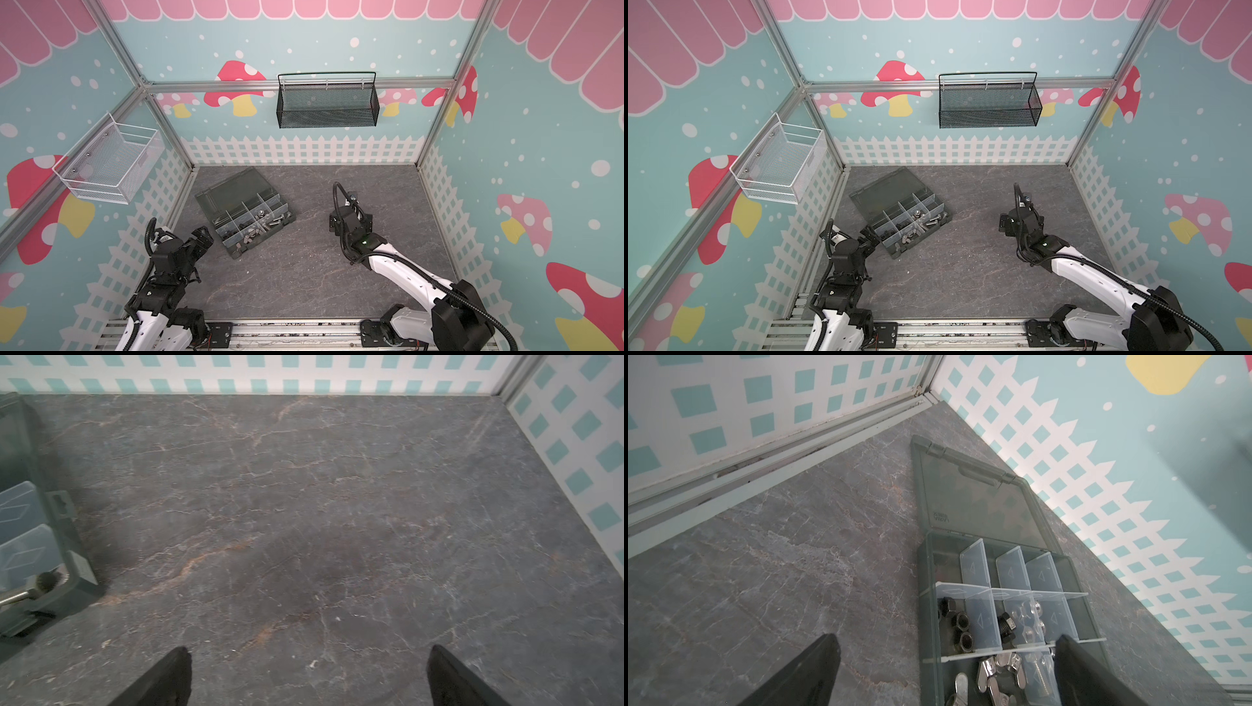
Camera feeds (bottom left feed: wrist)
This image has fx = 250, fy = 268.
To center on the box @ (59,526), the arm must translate left.
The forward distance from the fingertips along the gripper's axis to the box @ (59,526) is 0.158 meters.
